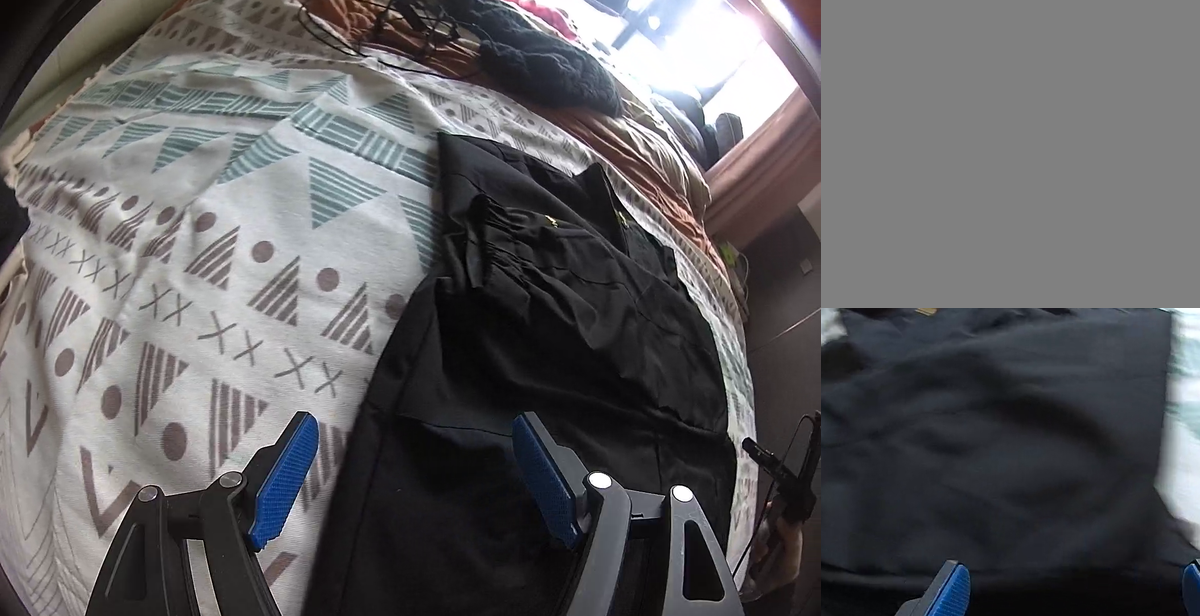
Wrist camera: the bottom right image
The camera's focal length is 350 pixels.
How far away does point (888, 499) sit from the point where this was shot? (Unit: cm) The depth of point (888, 499) is 22 centimetres.
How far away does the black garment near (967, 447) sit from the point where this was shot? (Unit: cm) The depth of the black garment near (967, 447) is 22 centimetres.
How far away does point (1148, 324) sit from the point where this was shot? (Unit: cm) The depth of point (1148, 324) is 27 centimetres.
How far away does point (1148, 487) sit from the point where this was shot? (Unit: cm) The depth of point (1148, 487) is 18 centimetres.
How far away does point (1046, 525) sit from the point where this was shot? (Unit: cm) The depth of point (1046, 525) is 18 centimetres.
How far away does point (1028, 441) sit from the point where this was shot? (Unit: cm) The depth of point (1028, 441) is 21 centimetres.
